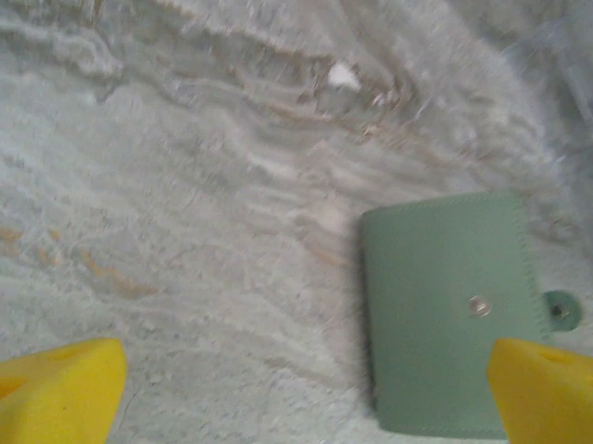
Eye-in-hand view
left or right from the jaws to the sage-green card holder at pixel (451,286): right
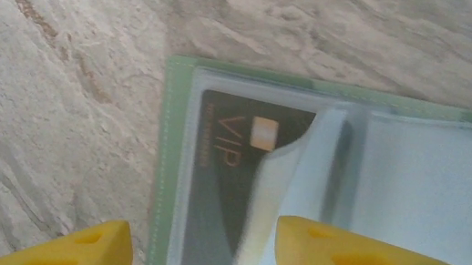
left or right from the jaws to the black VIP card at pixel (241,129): right
